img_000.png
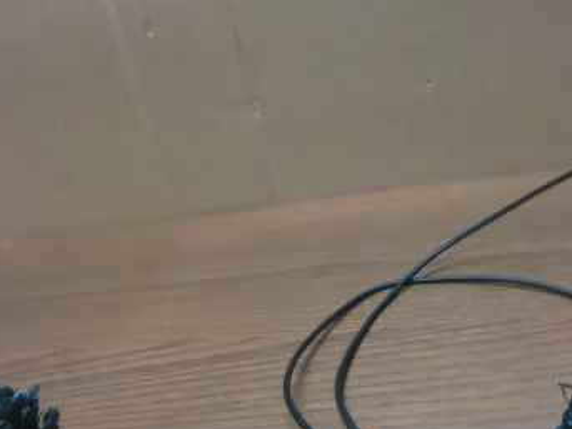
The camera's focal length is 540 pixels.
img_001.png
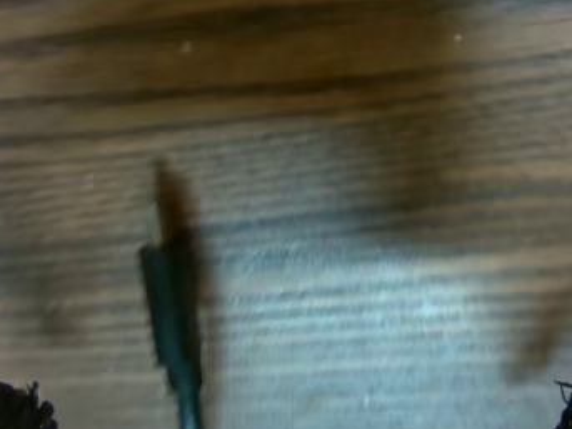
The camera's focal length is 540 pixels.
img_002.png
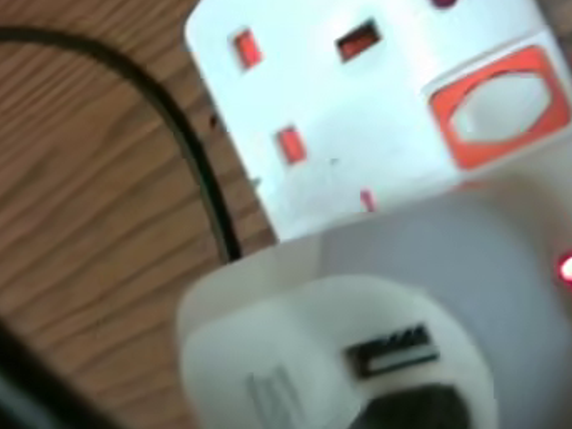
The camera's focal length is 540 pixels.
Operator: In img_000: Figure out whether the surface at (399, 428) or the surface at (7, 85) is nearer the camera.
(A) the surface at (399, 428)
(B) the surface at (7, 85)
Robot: A
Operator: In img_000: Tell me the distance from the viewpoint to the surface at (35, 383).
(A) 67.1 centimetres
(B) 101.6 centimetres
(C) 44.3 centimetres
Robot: C
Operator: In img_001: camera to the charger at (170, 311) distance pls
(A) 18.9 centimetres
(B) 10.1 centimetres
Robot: B
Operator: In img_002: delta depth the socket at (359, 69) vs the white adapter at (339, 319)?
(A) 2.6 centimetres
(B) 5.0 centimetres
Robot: A
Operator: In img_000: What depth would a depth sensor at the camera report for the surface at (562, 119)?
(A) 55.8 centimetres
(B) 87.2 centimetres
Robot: A
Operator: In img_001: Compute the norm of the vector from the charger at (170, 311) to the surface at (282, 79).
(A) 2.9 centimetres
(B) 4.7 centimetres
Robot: B
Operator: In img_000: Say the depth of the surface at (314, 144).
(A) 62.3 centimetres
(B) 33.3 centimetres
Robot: A
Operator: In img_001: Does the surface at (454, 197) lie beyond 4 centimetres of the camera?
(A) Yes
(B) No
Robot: A
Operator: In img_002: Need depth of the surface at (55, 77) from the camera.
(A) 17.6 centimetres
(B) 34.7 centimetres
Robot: A
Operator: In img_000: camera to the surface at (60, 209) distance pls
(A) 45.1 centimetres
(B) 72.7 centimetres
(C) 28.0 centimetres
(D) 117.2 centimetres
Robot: B
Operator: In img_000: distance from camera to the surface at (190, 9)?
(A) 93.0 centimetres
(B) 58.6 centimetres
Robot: B
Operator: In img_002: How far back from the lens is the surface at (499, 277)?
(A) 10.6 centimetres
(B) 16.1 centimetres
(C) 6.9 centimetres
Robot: C
